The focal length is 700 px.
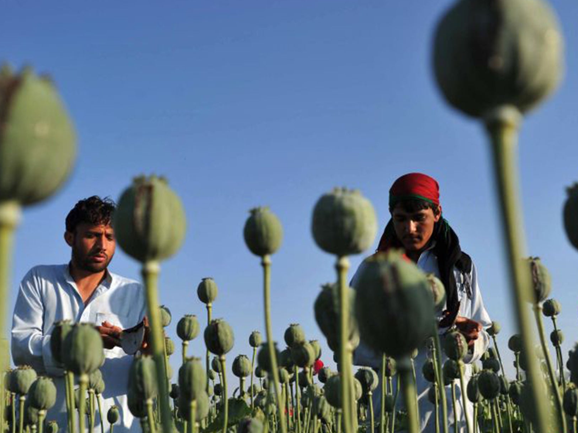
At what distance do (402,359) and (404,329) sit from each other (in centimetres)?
6

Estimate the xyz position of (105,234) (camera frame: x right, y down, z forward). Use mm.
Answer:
(-1311, 130, 4965)

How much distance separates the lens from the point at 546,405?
3.05 feet

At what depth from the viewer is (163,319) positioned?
15.6ft

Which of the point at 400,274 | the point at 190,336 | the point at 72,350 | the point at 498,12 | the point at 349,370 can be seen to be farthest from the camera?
the point at 190,336

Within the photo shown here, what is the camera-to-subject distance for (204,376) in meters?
2.11

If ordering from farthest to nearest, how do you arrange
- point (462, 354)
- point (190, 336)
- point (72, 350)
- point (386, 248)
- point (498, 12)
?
point (386, 248) → point (190, 336) → point (462, 354) → point (72, 350) → point (498, 12)

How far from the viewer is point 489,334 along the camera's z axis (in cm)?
565

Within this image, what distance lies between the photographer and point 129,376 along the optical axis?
1.92 m

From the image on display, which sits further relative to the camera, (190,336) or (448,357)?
(190,336)

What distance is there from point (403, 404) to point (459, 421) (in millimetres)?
397

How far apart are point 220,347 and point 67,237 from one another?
3076mm

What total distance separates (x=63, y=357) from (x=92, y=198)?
3.45 meters

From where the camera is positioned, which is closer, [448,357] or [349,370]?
[349,370]

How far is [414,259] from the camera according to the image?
14.8ft

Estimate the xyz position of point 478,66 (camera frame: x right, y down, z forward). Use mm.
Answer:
(234, -185, 878)

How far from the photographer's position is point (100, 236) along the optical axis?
4972 millimetres

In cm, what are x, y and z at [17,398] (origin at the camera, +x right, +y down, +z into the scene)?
(-182, 122, 463)

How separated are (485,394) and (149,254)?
232 centimetres

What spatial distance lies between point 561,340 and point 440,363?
3696 millimetres

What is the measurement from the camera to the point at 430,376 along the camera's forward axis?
3.30m

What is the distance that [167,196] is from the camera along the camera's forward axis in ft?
4.13
